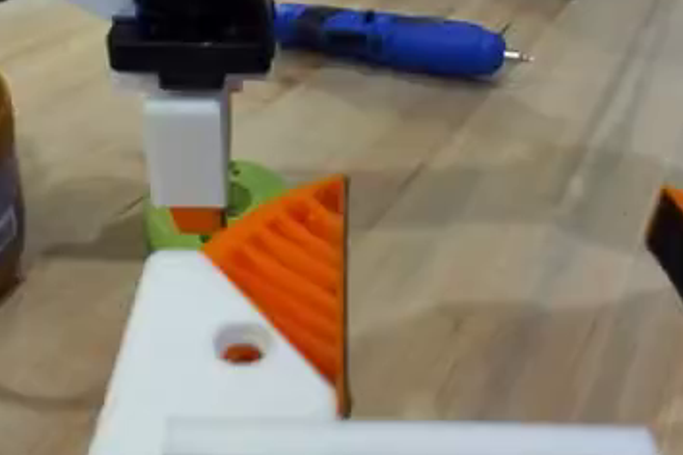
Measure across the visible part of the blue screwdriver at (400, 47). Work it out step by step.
Real size: about 4.3 cm
Edge pixels: (398, 68), (405, 16)
Size in the image = sqrt((405 - 398)^2 + (68 - 16)^2) = 52 px
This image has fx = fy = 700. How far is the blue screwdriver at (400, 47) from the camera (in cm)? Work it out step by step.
Depth = focal length * real size / size in the image = 700 * 4.3 / 52 = 57.9 cm
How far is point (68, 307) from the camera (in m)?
0.372
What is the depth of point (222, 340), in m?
0.136
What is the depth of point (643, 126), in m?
0.557
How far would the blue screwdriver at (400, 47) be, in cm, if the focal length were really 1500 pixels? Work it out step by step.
Depth = focal length * real size / size in the image = 1500 * 4.3 / 52 = 124.0 cm
